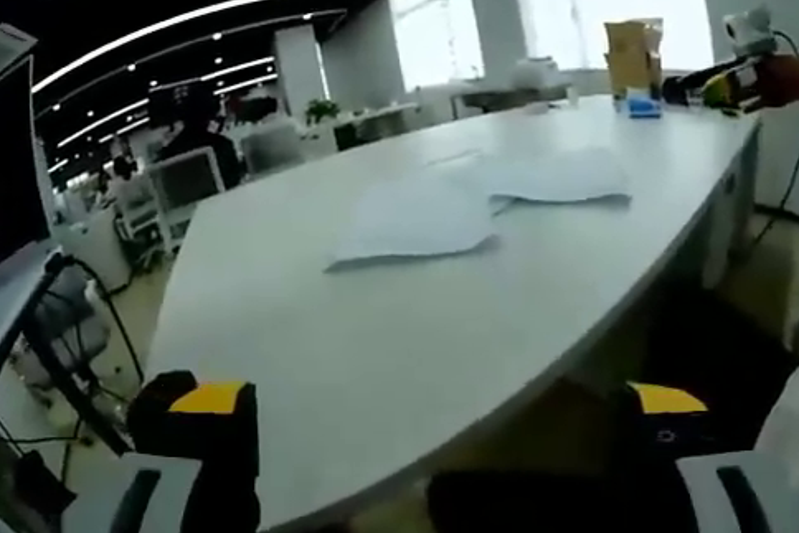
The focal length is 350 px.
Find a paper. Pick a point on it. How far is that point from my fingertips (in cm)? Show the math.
Where the fingertips would meet: pixel (424, 360), depth ≈ 12.4 cm
Paper: pixel (411, 216), depth ≈ 48.8 cm
Ahead = object depth - fingertip depth = 48.8 - 12.4 = 36.4 cm
Right of the fingertips ≈ -2.4 cm
Down from the fingertips ≈ -6.4 cm
Straight-line distance = √(ahead² + right² + down²) = √(36.4² + (-2.4)² + (-6.4)²) = 37.0 cm
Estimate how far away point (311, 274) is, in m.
0.385
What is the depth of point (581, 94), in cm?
265.7
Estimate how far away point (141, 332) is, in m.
1.693
